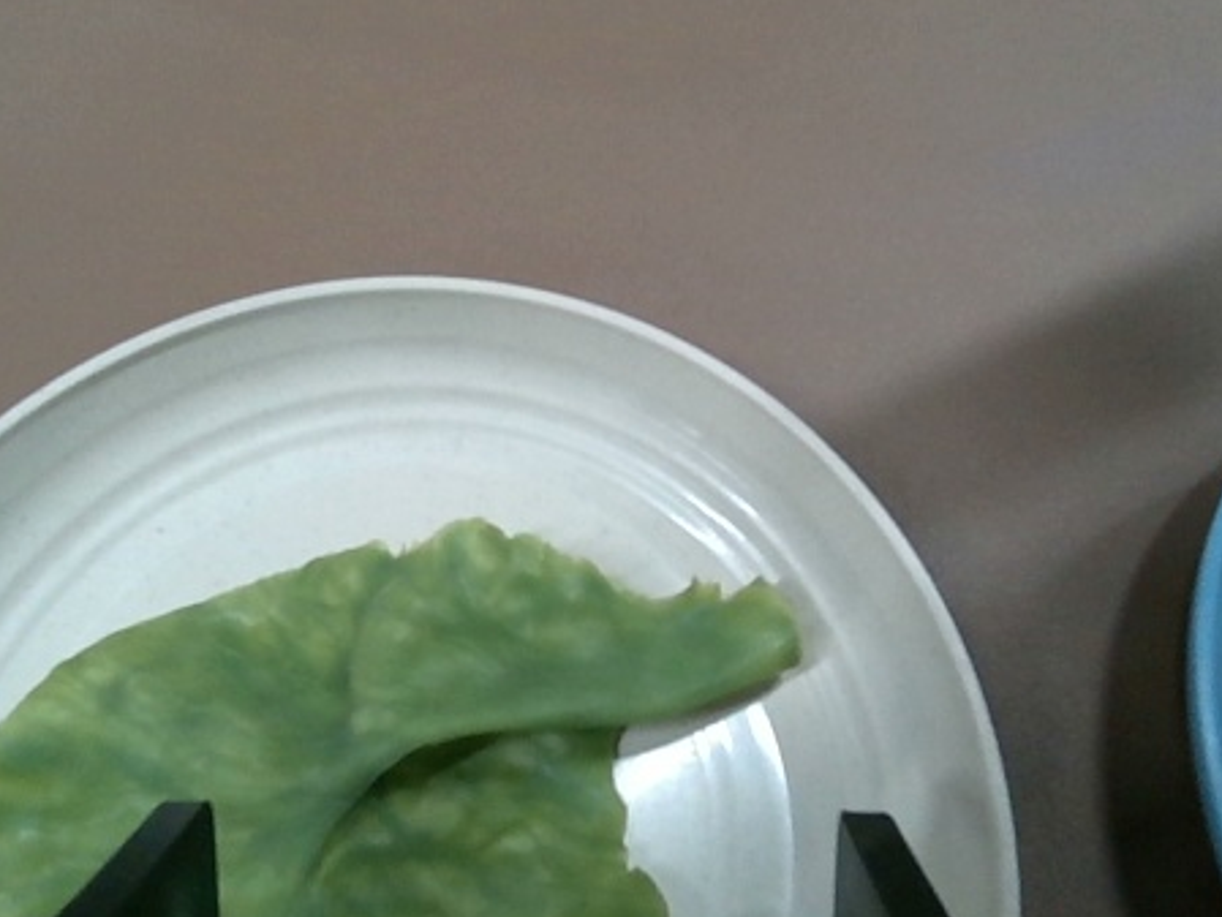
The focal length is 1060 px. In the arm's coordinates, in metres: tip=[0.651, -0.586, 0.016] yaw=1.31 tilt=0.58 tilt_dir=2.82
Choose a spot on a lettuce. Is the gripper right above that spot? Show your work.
Lettuce: pixel (368, 809)
Spot straight below the gripper: (529, 870)
Gap right in the picture ≈ -0.027 m
Gap up in the picture ≈ 0.010 m
Picture right, in the arm's axes = (cos(yaw), sin(yaw)) = (cos(1.31), sin(1.31)) = (0.258, 0.966)
Picture up, in the arm's axes = (-sin(yaw), cos(yaw)) = (-0.966, 0.258)
Move = gap right × picture right + gap up × picture up = -0.027 × (0.258, 0.966) + 0.010 × (-0.966, 0.258) = (-0.017, -0.024) m
Goal = tip + move = (0.651, -0.586) + (-0.017, -0.024) = (0.634, -0.610) m
Distance to move = √((-0.017)² + (-0.024)²) = 0.029 m
Lined up (within 0.02 m)? 0.029 ≥ 0.02, so no
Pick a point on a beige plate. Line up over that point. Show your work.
Beige plate: pixel (395, 385)
Spot straight below the gripper: (529, 870)
Gap right in the picture ≈ -0.028 m
Gap up in the picture ≈ 0.092 m
Picture right, in the arm's axes = (cos(yaw), sin(yaw)) = (cos(1.31), sin(1.31)) = (0.258, 0.966)
Picture up, in the arm's axes = (-sin(yaw), cos(yaw)) = (-0.966, 0.258)
Move = gap right × picture right + gap up × picture up = -0.028 × (0.258, 0.966) + 0.092 × (-0.966, 0.258) = (-0.096, -0.003) m
Goal = tip + move = (0.651, -0.586) + (-0.096, -0.003) = (0.555, -0.589) m
Distance to move = √((-0.096)² + (-0.003)²) = 0.096 m
Lined up to begin with (within 0.02 m)? 0.096 ≥ 0.02, so no
